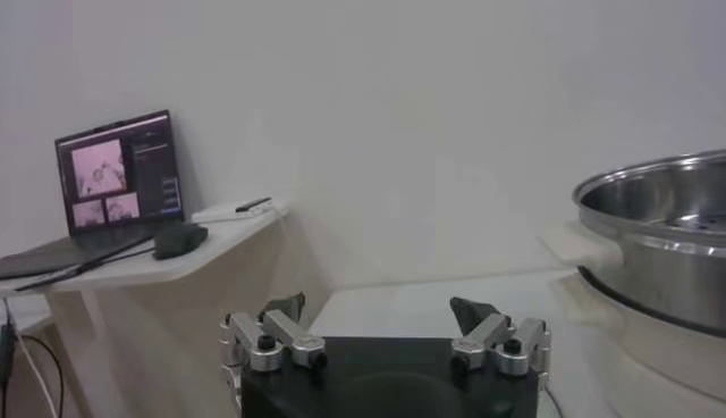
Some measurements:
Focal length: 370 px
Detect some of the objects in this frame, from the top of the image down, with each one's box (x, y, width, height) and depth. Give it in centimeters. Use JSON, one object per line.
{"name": "black laptop", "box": [0, 111, 184, 168], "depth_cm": 89.2}
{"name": "silver metal steamer pot", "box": [573, 150, 153, 187], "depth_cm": 41.4}
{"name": "black computer mouse", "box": [153, 224, 55, 36], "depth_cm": 56.4}

